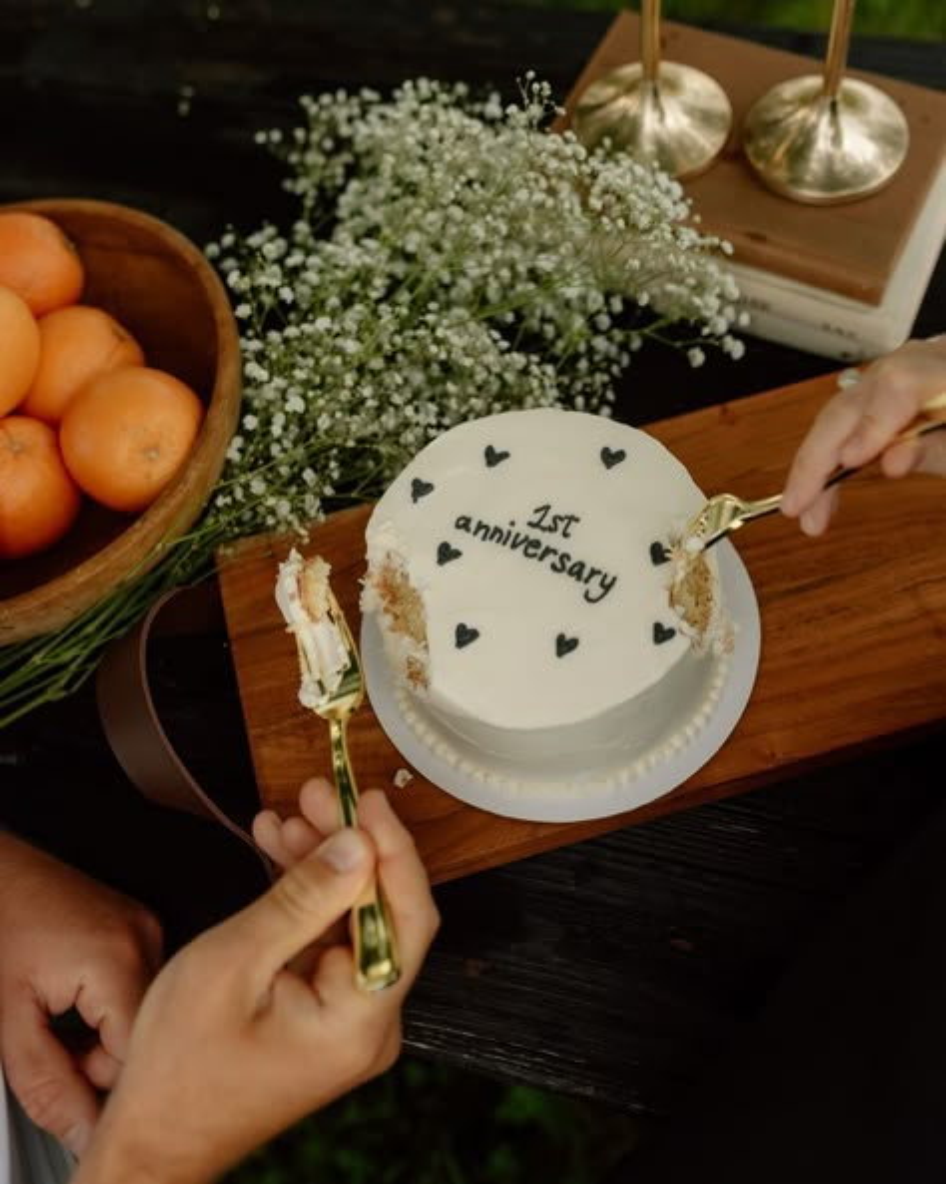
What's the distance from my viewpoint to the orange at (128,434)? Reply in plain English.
Around 925 millimeters.
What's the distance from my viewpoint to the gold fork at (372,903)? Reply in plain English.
Around 799 millimeters.
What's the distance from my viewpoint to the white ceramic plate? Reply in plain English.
Around 891 millimeters.
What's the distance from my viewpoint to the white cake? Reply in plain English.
Around 867 millimeters.
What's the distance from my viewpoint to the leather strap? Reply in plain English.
Around 915 millimeters.
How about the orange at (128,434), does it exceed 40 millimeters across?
Yes
